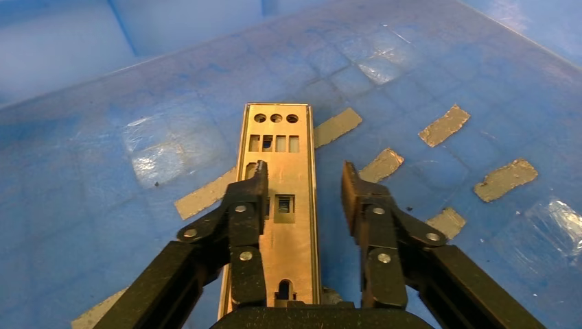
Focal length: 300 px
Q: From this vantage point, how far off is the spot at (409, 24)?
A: ~0.287 metres
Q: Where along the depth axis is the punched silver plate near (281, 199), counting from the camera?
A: ~0.173 metres
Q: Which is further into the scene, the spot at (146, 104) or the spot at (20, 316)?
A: the spot at (146, 104)
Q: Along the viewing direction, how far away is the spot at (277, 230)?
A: ~0.160 metres
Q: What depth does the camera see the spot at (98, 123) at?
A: ~0.221 metres
